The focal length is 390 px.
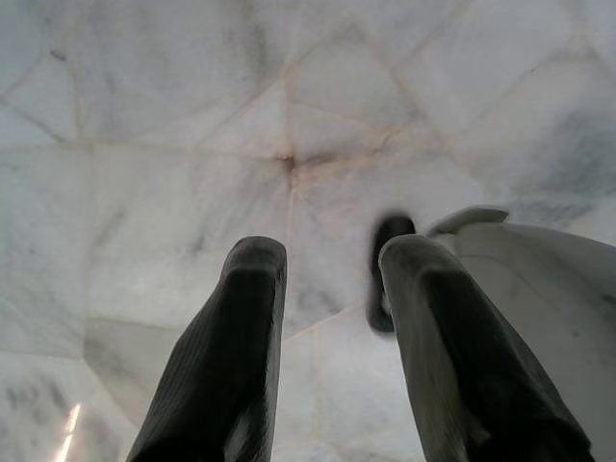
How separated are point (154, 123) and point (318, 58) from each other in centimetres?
29.1

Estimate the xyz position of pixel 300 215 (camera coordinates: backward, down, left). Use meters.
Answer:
(-0.635, -0.024, 0.021)

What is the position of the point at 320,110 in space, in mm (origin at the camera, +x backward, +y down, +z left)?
(-617, -189, -10)

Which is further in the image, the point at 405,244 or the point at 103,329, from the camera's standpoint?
the point at 103,329

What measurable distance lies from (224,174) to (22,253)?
1.349 ft

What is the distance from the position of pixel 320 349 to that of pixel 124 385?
371 mm

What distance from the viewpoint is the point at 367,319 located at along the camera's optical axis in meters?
0.636

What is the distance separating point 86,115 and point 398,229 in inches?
22.09

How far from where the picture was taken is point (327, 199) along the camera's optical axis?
628mm

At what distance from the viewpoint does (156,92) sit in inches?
25.34

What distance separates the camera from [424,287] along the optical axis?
2.87 inches

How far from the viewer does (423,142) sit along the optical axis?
603 millimetres

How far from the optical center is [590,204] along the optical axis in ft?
1.934

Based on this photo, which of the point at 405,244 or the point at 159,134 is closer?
the point at 405,244

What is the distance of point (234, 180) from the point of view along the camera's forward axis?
644 millimetres

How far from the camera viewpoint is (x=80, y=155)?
67.2 centimetres

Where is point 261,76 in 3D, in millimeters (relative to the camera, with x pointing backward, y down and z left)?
(-622, -246, 83)

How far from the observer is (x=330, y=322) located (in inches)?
25.27

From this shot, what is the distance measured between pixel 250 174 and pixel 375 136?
0.688ft
